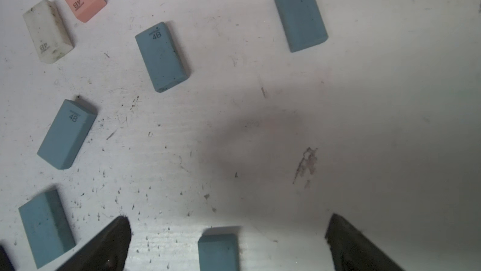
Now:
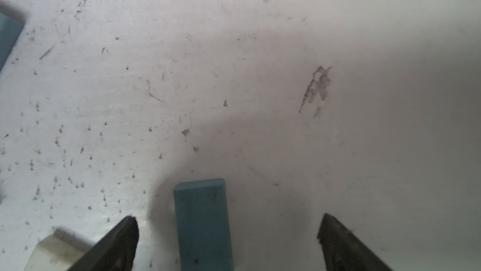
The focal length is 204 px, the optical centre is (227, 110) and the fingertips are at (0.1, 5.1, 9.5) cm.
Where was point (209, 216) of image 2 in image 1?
[224, 265]
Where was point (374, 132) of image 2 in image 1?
[353, 201]
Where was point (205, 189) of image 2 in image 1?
[221, 242]
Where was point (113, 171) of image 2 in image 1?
[155, 224]
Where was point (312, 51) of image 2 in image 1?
[302, 135]
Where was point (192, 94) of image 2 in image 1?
[211, 167]
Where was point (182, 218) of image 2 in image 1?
[204, 263]
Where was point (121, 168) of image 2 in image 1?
[160, 222]
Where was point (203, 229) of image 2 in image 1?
out of view
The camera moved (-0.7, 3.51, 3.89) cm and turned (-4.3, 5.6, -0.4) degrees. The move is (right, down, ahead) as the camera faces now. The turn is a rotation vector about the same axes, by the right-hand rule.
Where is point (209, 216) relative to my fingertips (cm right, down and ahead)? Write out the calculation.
In image 1: (224, 265)
Lens distortion: small, but non-square pixels can throw off triangulation
Depth by eye: about 9.6 cm
Right of the camera: about -0.8 cm
Down from the camera: about 4.7 cm
From the fingertips = (right, down, depth) - fingertips = (-0.8, 4.7, 9.6) - (0.1, 5.1, 9.5) = (-0.9, -0.4, 0.1) cm
Between the fingers? yes
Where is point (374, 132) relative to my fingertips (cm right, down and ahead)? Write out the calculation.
In image 1: (353, 201)
Lens distortion: small
With the camera's turn undone = (353, 201) rotated by (4.3, -5.6, 0.4) degrees = (323, 180)
Shift in x = 323 - 374 = -51 px
Pixels from centre = 323 - 227 = 96 px
Depth = (focal length * move right - pixels from centre * move ahead) / shift = (204 * (-0.7) - 96 * 3.89) / (-51) = (-142.8 - 373.44) / (-51) = -516.24 / (-51) = 10.1 cm
Right of the camera = (x - centre x) * depth / focal length = (374 - 227) * 10.1 / 204 = 7.3 cm
Down from the camera = (y - centre y) * depth / focal length = (132 - 110) * 10.1 / 204 = 1.1 cm
From the fingertips = (right, down, depth) - fingertips = (7.3, 1.1, 10.1) - (0.1, 5.1, 9.5) = (7.2, -4.0, 0.6) cm
Between the fingers? no
